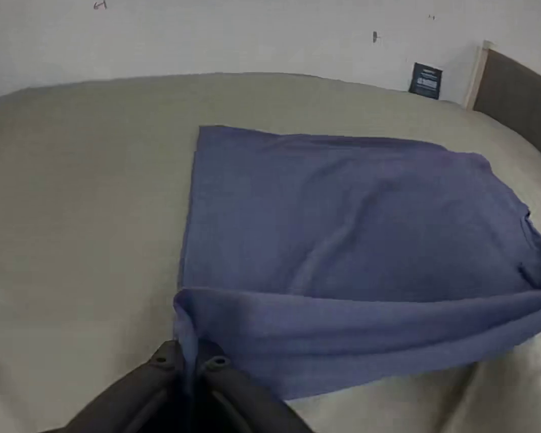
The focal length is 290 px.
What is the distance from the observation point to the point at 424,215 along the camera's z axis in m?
0.34

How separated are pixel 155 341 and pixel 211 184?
0.20m

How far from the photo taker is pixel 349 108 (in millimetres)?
698

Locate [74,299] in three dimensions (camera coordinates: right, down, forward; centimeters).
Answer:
(-17.3, 7.7, 20.8)

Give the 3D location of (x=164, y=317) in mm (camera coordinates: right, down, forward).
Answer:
(-85, 85, 217)

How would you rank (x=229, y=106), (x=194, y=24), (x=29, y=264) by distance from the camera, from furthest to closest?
(x=194, y=24), (x=229, y=106), (x=29, y=264)

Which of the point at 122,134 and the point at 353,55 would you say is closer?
the point at 122,134

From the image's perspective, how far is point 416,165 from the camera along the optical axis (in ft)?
1.35

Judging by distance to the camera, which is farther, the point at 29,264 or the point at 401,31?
the point at 401,31

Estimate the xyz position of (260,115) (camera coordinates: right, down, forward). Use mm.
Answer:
(-13, -206, 570)

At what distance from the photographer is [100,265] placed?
24.1 centimetres

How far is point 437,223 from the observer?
33.3cm

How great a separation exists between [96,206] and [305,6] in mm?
957

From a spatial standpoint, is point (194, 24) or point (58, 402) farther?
point (194, 24)

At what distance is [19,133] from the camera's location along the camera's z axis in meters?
0.43

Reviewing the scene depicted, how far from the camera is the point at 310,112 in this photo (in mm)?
627

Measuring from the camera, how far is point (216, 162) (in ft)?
1.25

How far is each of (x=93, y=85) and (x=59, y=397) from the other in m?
0.90

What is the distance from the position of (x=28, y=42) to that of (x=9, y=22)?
0.12 m

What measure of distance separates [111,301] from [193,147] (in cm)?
28.1

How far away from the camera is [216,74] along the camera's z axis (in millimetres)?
876

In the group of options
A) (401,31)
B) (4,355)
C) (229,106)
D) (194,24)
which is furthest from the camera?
(401,31)

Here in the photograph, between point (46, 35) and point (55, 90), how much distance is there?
0.800 ft
